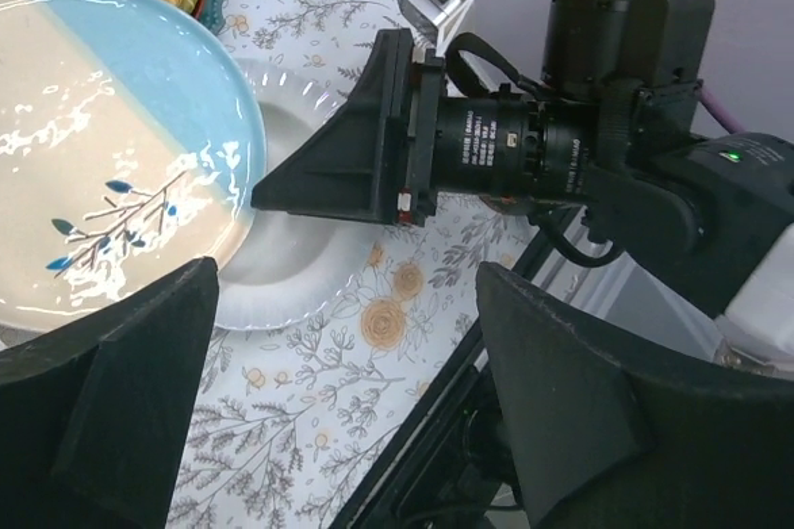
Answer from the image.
Q1. Forward gap along the approach axis between gripper tips and the cream plate at (98, 133)?
A1. 5.8in

Q2. Forward gap along the approach axis between gripper tips and the white plate at (296, 261)?
A2. 5.1in

Q3. Looking at the image, does the white plate at (296, 261) sit to the right of the end effector? Write 1 for yes and 0 for no.
A3. 0

